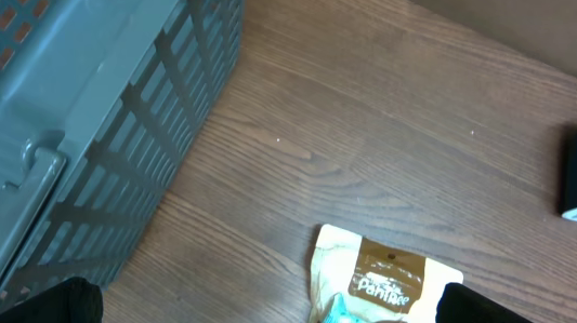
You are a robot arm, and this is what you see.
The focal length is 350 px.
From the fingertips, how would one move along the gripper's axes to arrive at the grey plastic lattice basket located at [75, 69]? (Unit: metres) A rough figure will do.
0.23 m left, 0.00 m up, 0.36 m forward.

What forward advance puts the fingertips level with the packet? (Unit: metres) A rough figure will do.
About 0.20 m.

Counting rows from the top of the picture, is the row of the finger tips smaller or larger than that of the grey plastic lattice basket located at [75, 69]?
Larger.

